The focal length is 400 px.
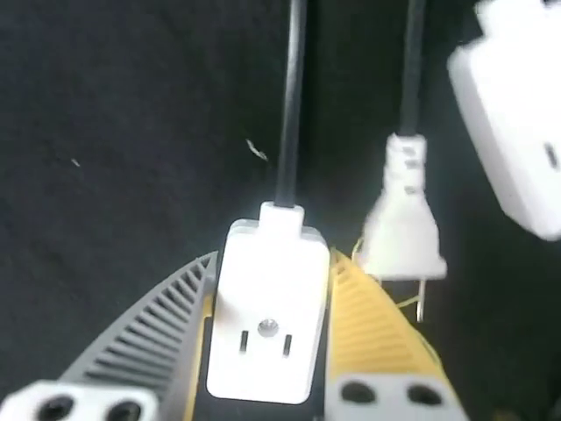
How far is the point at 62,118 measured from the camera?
0.107m

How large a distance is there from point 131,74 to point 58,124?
25 millimetres

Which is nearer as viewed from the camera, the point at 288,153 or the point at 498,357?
the point at 288,153

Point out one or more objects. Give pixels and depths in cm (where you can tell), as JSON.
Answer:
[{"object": "outlet socket", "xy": [265, 329]}, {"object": "two-prong plug", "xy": [403, 238], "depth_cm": 10.2}]

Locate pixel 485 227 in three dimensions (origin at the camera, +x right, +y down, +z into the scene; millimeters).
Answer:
(60, 6, 112)

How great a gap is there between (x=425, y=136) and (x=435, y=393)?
0.199 ft

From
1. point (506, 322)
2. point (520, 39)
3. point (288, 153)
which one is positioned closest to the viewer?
point (520, 39)

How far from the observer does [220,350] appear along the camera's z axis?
11.2cm

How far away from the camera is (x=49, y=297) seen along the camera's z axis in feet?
0.423

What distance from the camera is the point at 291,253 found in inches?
3.99

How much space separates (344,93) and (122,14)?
5.7 centimetres

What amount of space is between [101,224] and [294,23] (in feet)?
0.254

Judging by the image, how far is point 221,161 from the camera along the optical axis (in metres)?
0.110

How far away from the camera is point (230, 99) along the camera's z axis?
0.102m

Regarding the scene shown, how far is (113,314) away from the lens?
13.2 centimetres

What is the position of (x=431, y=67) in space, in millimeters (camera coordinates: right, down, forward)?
(39, -33, 97)

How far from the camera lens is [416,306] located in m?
0.123

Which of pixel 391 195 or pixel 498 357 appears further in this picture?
pixel 498 357
